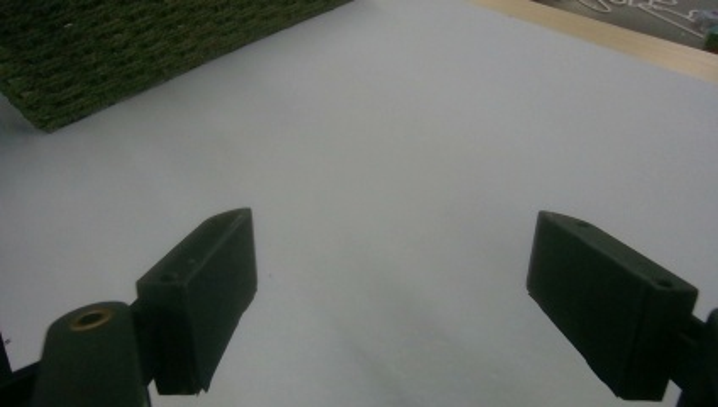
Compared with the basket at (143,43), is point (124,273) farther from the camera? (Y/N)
N
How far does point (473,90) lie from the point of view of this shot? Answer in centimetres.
31.8 centimetres
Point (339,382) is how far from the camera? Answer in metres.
0.178 metres
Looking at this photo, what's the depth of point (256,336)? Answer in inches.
7.7 inches
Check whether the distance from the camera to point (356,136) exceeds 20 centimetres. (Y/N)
Y
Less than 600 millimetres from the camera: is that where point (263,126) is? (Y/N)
Y
